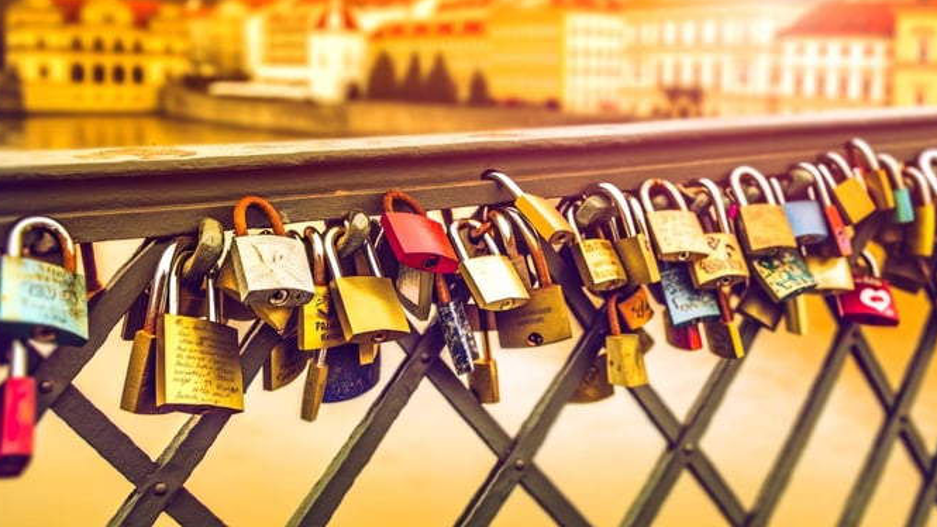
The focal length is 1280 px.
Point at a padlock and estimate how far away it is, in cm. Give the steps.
Pixel: (148, 337)
Edge pixels: (133, 412), (174, 241)
Span in pixels = sqrt((174 - 133)^2 + (412 - 241)^2) = 176 px
Actual span ≈ 7.8 cm
Distance from the camera = focal length * actual span / span in pixels = 1280 * 7.8 / 176 = 56.7 cm
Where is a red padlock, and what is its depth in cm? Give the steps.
Pixel: (7, 417)
Edge pixels: (2, 476), (17, 340)
Span in pixels = sqrt((17 - 2)^2 + (476 - 340)^2) = 137 px
Actual span ≈ 5.6 cm
Distance from the camera = focal length * actual span / span in pixels = 1280 * 5.6 / 137 = 52.3 cm
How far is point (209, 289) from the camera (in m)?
0.587
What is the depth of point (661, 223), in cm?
70.8
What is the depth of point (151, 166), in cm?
57.2
